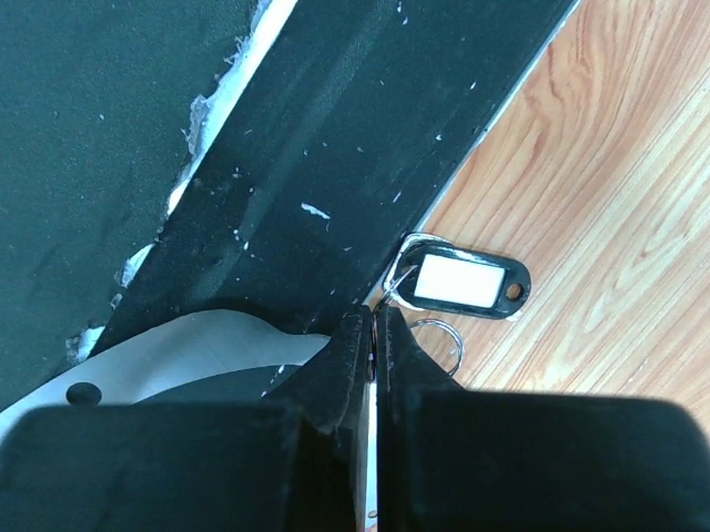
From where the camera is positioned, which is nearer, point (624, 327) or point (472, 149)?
point (472, 149)

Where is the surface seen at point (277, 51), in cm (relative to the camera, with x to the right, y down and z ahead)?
(-1.9, -5.4, 11.9)

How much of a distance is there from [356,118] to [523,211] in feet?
0.207

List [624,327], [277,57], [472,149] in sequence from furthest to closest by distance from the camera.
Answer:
[624,327], [472,149], [277,57]

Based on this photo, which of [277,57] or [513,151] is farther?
[513,151]

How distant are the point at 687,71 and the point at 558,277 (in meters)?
0.077

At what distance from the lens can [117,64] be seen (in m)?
0.112

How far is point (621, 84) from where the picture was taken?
144 millimetres

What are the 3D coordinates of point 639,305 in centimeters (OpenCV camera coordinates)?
(10.9, 1.5, 17.7)

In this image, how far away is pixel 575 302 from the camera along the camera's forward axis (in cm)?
17.0

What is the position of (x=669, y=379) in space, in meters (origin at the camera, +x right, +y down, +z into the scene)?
(0.133, 0.048, 0.195)

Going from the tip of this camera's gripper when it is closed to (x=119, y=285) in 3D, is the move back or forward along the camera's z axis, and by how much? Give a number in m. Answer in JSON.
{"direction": "back", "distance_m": 0.018}

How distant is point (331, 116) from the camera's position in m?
0.128

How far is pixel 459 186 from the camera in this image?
146 millimetres

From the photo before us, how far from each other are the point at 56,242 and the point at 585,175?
156 mm

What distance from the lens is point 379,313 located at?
5.34 inches

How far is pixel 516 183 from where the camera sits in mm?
149

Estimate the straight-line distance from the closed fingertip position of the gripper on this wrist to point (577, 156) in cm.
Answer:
8.9

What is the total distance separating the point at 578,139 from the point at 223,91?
0.108 metres

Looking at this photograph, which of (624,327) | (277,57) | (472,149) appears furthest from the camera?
(624,327)

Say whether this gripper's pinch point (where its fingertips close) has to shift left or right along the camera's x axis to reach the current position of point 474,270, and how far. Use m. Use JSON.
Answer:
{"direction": "right", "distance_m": 0.039}

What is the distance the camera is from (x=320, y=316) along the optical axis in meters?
0.150

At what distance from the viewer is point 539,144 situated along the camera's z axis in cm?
14.6

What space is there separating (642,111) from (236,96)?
126 millimetres

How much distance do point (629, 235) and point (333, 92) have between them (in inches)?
4.56

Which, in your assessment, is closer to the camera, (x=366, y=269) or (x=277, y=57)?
(x=277, y=57)

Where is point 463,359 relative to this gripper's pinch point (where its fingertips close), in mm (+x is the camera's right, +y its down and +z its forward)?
(39, 16, 20)
